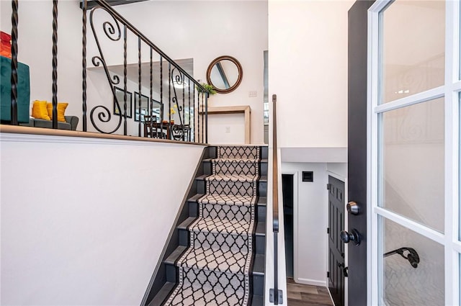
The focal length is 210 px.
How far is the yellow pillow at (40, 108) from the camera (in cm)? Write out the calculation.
Edges: (41, 100), (41, 119)
Real size ≈ 24.6 cm
Apparent size = 119 − 100 = 19 px
Depth = focal length × real size ÷ apparent size = 210 × 24.6 ÷ 19 = 271.9 cm
